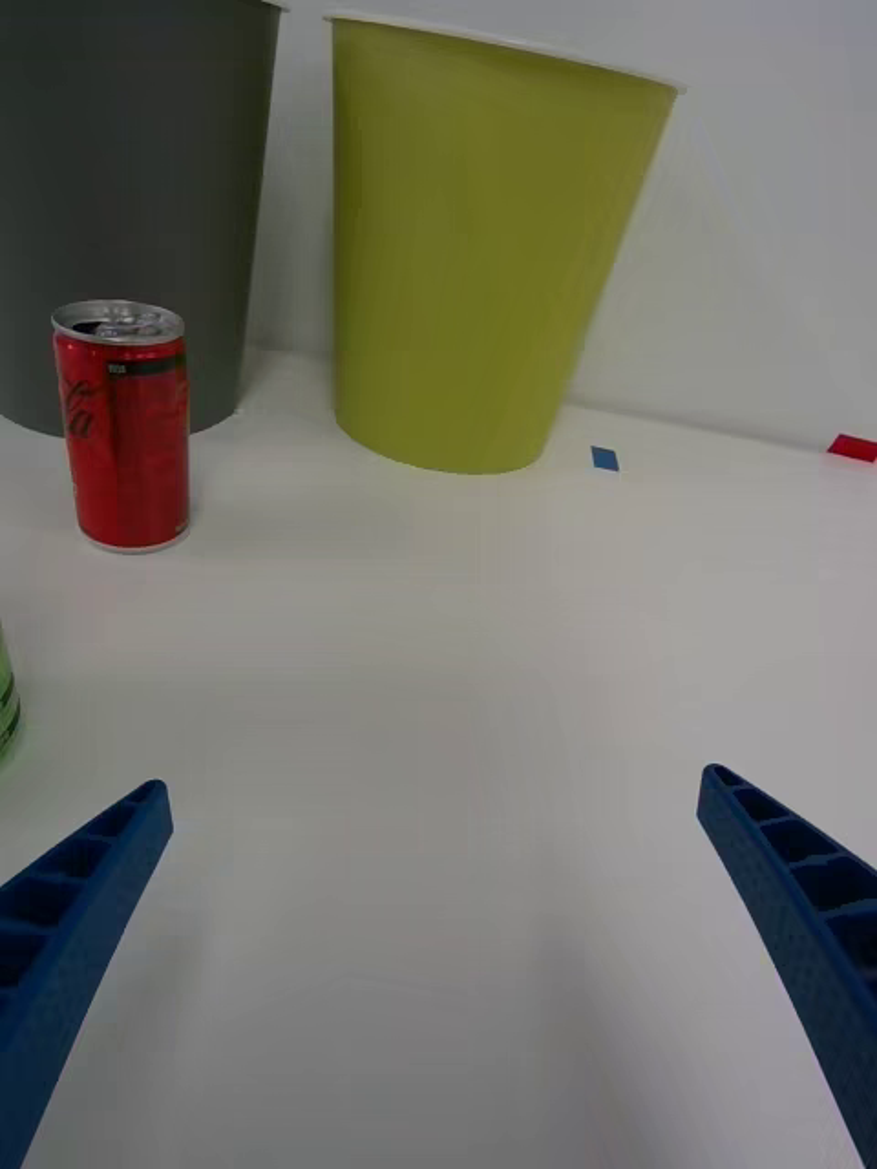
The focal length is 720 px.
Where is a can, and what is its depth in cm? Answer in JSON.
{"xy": [123, 388], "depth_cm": 29.4}
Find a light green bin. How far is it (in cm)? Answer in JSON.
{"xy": [475, 229], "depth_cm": 37.2}
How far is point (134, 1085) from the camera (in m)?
0.173
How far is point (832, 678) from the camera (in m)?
0.355
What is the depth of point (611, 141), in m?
0.354
